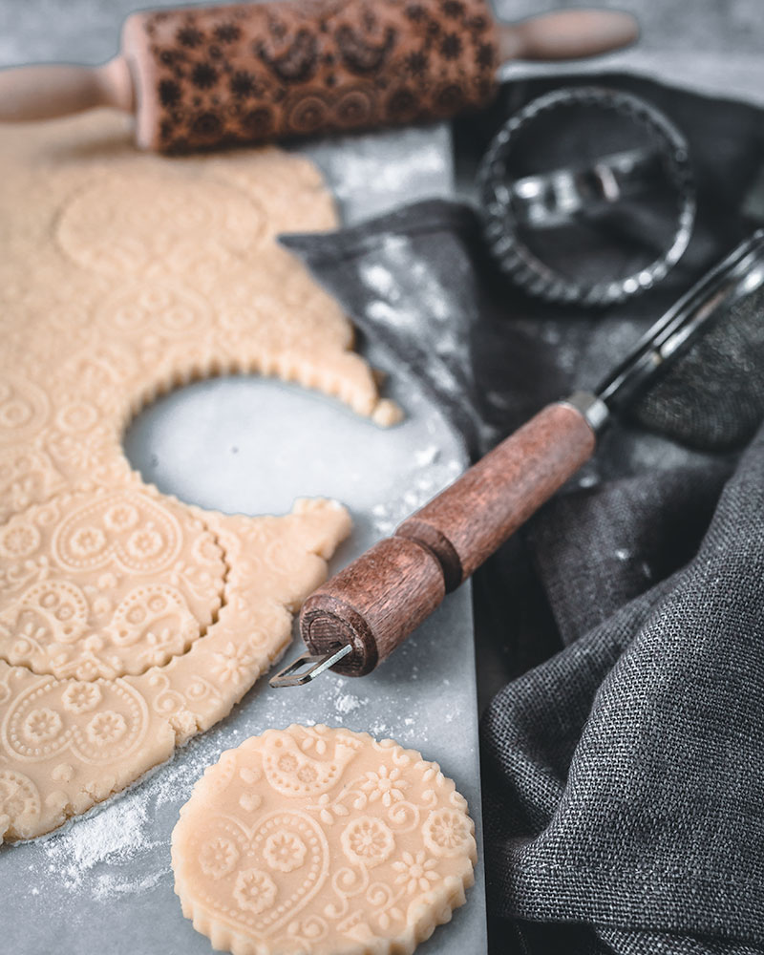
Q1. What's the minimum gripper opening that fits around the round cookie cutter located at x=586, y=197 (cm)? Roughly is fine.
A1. 8 cm

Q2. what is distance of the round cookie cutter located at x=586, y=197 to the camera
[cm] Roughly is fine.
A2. 48 cm

